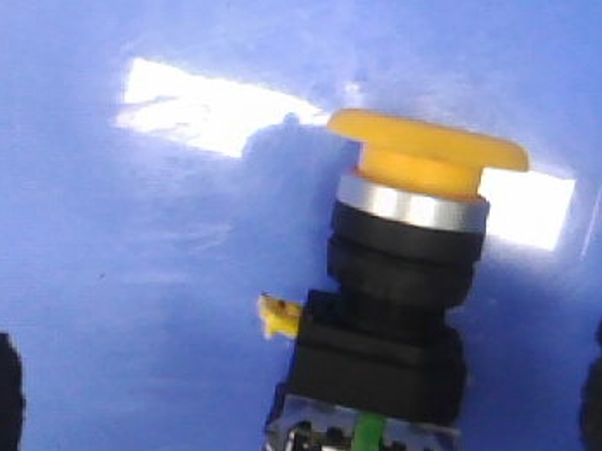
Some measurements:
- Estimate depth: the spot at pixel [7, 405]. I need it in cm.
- About 10.0 cm.
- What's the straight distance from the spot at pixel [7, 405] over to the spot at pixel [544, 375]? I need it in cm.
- About 11.8 cm.
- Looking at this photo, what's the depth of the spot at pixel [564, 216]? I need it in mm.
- About 178 mm.
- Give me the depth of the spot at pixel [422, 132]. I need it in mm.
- About 148 mm.
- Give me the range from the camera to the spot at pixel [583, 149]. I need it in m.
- About 0.176 m.
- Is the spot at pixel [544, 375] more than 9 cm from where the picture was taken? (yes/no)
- Yes.
